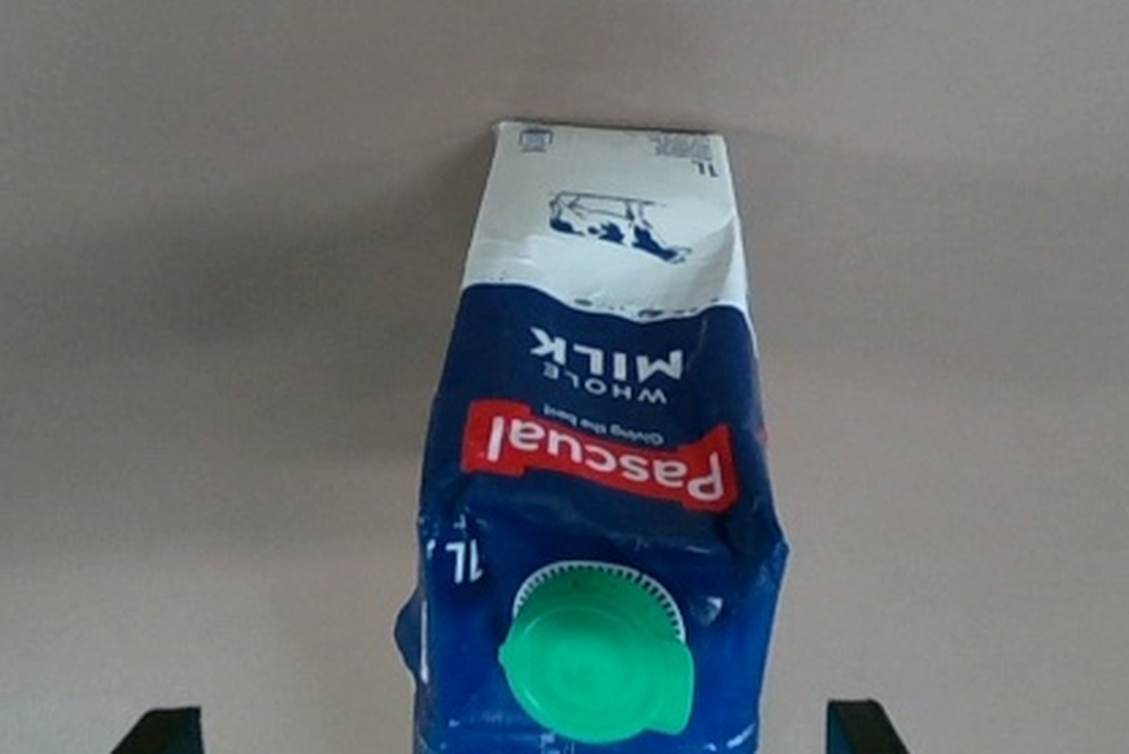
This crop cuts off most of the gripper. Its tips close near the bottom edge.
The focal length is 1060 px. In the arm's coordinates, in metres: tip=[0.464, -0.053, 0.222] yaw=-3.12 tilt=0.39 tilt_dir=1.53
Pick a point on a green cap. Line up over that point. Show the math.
Green cap: pixel (594, 657)
Where the gripper would land: (527, 596)
Offset right in the picture ≈ 0.012 m
Offset up in the picture ≈ -0.008 m
Picture right, in the arm's axes = (cos(yaw), sin(yaw)) = (cos(-3.12), sin(-3.12)) = (-1.000, -0.022)
Picture up, in the arm's axes = (-sin(yaw), cos(yaw)) = (0.022, -1.000)
Move = offset right × picture right + offset up × picture up = 0.012 × (-1.000, -0.022) + (-0.008) × (0.022, -1.000) = (-0.012, 0.008) m
New position = tip + move = (0.464, -0.053) + (-0.012, 0.008) = (0.452, -0.045) m
Distance to move = √((-0.012)² + 0.008²) = 0.014 m
Lined up before the move (within 0.02 m)? 0.014 < 0.02, so yes
